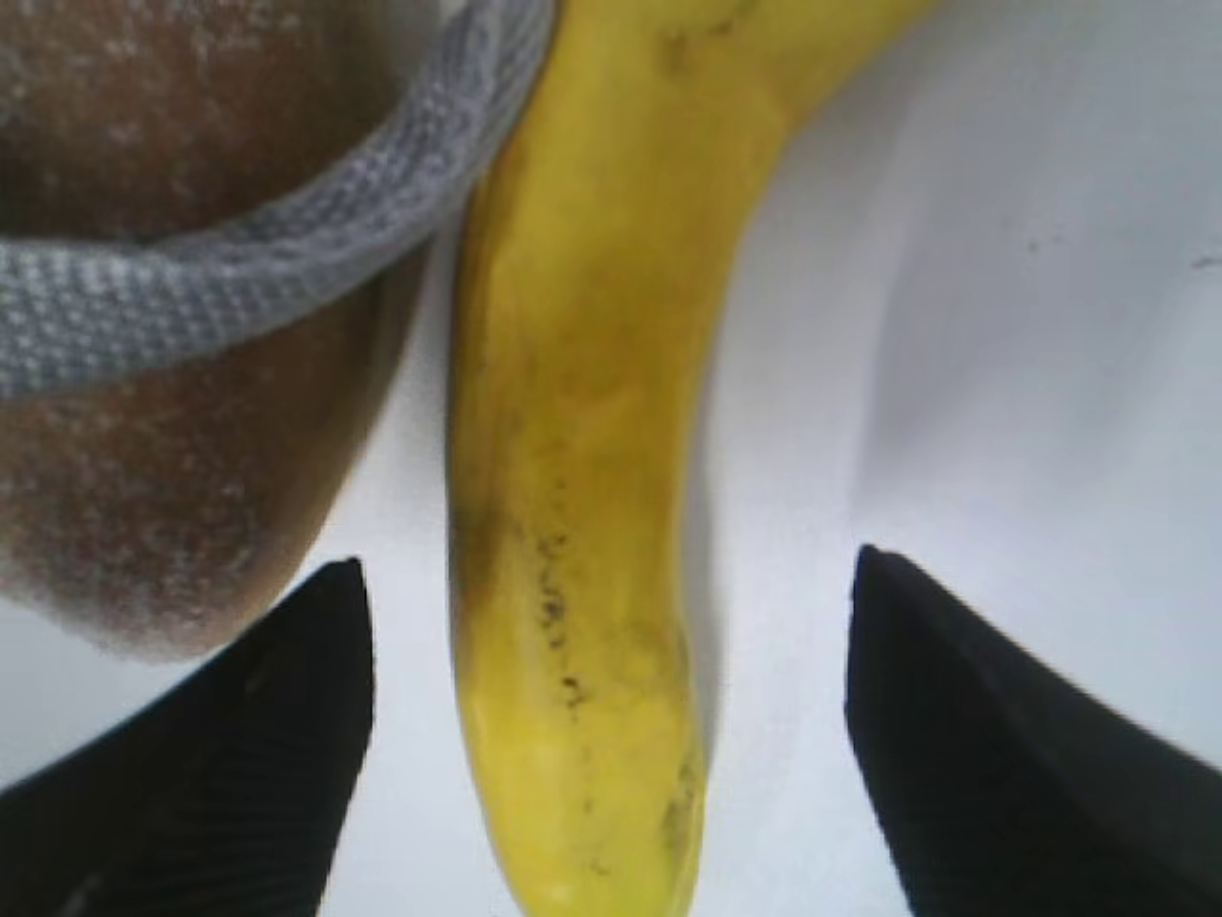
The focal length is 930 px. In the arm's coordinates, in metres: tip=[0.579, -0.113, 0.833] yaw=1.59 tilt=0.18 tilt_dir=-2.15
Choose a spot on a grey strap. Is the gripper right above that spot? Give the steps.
Grey strap: pixel (270, 258)
Where the gripper would land: (609, 608)
Error right in the image ~ -0.024 m
Error up in the image ~ 0.051 m
Image right, in the arm's axes = (cos(yaw), sin(yaw)) = (cos(1.59), sin(1.59)) = (-0.019, 1.000)
Image up, in the arm's axes = (-sin(yaw), cos(yaw)) = (-1.000, -0.019)
Move = error right * image right + error up * image up = -0.024 * (-0.019, 1.000) + 0.051 * (-1.000, -0.019) = (-0.051, -0.025) m
New position = tip + move = (0.579, -0.113) + (-0.051, -0.025) = (0.528, -0.138) m
Distance to move = sqrt((-0.051)**2 + (-0.025)**2) = 0.057 m
Lined up (within 0.02 m)? 0.057 >= 0.02, so no
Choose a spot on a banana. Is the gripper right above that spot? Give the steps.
Banana: pixel (575, 480)
Where the gripper would land: (609, 608)
Error right in the image ~ -0.005 m
Error up in the image ~ 0.019 m
Image right, in the arm's axes = (cos(yaw), sin(yaw)) = (cos(1.59), sin(1.59)) = (-0.019, 1.000)
Image up, in the arm's axes = (-sin(yaw), cos(yaw)) = (-1.000, -0.019)
Move = error right * image right + error up * image up = -0.005 * (-0.019, 1.000) + 0.019 * (-1.000, -0.019) = (-0.019, -0.005) m
New position = tip + move = (0.579, -0.113) + (-0.019, -0.005) = (0.560, -0.118) m
Distance to move = sqrt((-0.019)**2 + (-0.005)**2) = 0.01965 m
Lined up (within 0.02 m)? 0.01965 < 0.02, so yes
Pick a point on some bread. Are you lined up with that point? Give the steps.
Bread: pixel (174, 423)
Where the gripper would land: (609, 608)
Error right in the image ~ -0.042 m
Error up in the image ~ 0.032 m
Image right, in the arm's axes = (cos(yaw), sin(yaw)) = (cos(1.59), sin(1.59)) = (-0.019, 1.000)
Image up, in the arm's axes = (-sin(yaw), cos(yaw)) = (-1.000, -0.019)
Move = error right * image right + error up * image up = -0.042 * (-0.019, 1.000) + 0.032 * (-1.000, -0.019) = (-0.031, -0.043) m
New position = tip + move = (0.579, -0.113) + (-0.031, -0.043) = (0.548, -0.156) m
Distance to move = sqrt((-0.031)**2 + (-0.043)**2) = 0.053 m
Lined up (within 0.02 m)? 0.053 >= 0.02, so no
